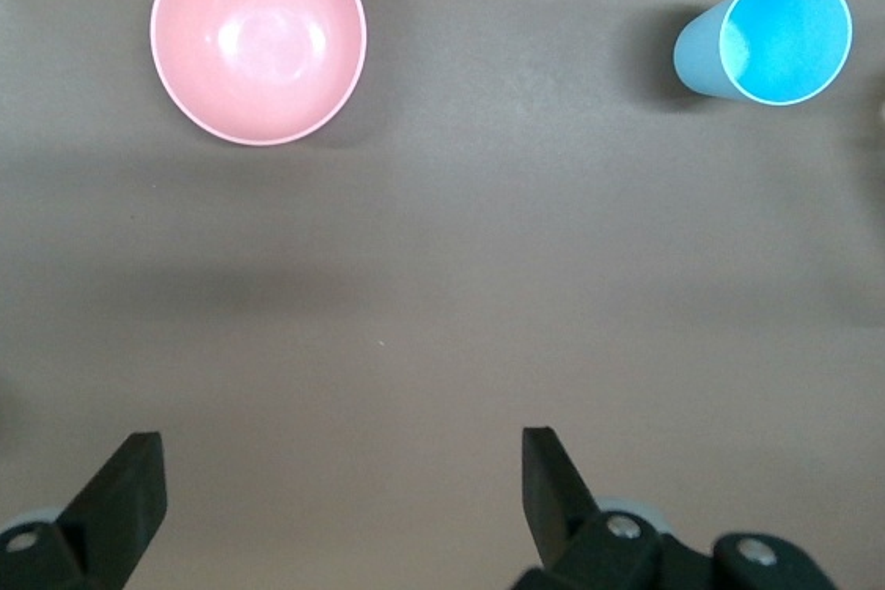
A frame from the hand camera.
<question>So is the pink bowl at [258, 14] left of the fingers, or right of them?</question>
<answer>left</answer>
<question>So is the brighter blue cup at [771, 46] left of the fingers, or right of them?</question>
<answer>right</answer>
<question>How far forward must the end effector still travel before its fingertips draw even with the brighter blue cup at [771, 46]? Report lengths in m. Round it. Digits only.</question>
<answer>0.26</answer>
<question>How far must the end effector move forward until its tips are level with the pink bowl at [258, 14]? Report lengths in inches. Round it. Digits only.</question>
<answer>11</answer>
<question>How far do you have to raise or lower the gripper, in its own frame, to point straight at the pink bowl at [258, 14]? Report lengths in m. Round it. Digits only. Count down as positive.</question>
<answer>-0.17</answer>
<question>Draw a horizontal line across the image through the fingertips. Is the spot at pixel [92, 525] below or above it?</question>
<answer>below</answer>
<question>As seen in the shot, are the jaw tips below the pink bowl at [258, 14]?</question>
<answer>yes</answer>
